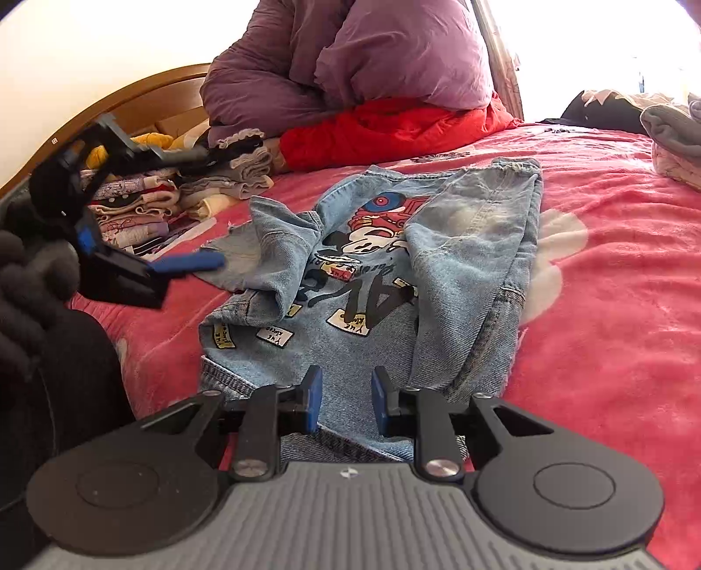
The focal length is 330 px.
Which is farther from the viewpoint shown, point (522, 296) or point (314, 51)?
point (314, 51)

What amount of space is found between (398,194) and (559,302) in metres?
0.256

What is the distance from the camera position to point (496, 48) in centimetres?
142.8

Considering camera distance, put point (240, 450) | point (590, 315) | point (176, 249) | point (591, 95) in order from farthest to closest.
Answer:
point (591, 95)
point (176, 249)
point (590, 315)
point (240, 450)

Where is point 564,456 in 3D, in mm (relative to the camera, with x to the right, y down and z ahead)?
(46, 34, 52)

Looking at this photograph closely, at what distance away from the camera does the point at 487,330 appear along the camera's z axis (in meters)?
0.172

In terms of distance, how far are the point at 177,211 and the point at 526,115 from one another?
2132 mm

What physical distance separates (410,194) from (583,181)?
0.234 m

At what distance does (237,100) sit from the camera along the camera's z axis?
2.332ft

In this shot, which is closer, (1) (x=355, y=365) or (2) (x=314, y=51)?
(1) (x=355, y=365)

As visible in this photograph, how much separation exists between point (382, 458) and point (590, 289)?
18.0 cm

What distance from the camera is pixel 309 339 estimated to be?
0.215 meters

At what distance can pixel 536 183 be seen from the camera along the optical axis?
1.010 ft

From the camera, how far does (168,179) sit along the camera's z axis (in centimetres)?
59.8

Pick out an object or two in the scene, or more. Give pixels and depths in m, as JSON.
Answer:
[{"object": "purple quilt", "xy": [350, 56], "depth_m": 0.571}, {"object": "pale blue denim jacket", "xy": [373, 272], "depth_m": 0.250}, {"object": "wooden headboard", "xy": [146, 93], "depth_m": 0.959}, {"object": "pink blanket", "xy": [612, 272], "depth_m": 0.184}]

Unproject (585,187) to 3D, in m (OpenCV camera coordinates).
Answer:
(0.287, -0.130, 0.299)

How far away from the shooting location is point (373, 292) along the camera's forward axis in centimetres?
22.9

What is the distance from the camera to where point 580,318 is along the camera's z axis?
0.167 metres
